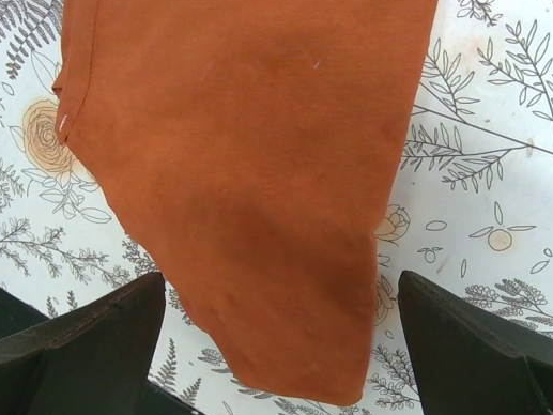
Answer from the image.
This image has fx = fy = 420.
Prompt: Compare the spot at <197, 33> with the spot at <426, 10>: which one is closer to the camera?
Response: the spot at <426, 10>

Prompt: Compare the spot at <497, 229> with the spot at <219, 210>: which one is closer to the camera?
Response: the spot at <497, 229>

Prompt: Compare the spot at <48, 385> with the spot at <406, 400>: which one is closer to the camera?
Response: the spot at <48, 385>

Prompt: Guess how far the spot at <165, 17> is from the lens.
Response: 18.7 centimetres

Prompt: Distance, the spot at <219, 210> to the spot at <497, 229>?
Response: 12.2 centimetres

